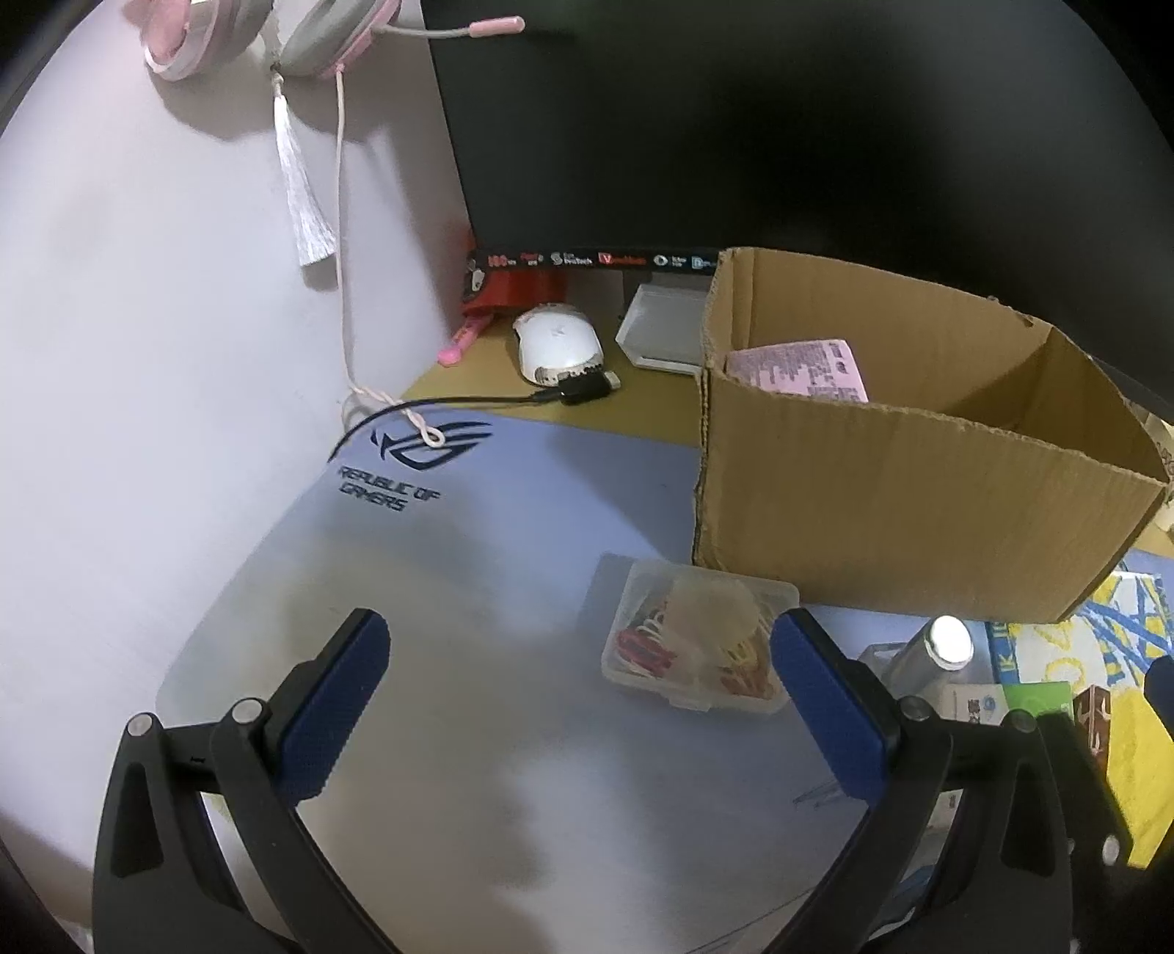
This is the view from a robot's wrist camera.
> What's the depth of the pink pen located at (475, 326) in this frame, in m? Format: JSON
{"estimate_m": 0.413}
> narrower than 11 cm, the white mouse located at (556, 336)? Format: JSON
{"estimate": true}
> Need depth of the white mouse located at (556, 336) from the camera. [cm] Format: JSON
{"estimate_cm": 32.6}
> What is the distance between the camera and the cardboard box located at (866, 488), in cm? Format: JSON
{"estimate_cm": 12.3}
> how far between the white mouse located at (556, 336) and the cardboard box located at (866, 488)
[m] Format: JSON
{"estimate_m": 0.255}
